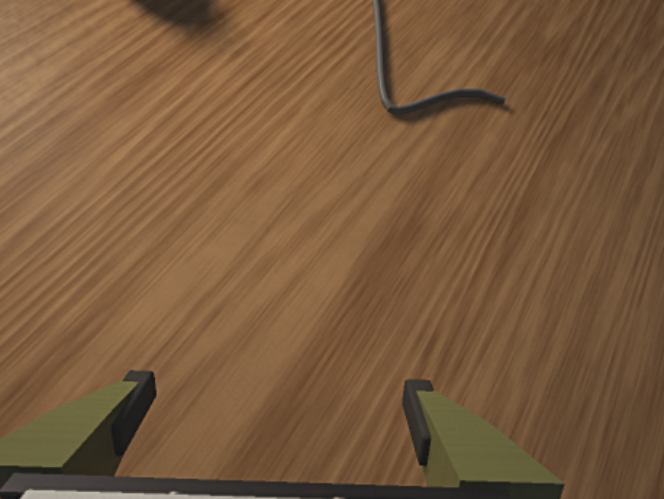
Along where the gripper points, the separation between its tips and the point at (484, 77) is 0.309 meters.
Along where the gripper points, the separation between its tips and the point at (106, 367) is 0.078 meters.
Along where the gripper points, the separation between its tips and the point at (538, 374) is 0.124 meters.
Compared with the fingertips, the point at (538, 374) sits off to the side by 0.153 meters to the right.
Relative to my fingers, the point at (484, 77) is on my right.
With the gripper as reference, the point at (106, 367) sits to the left.
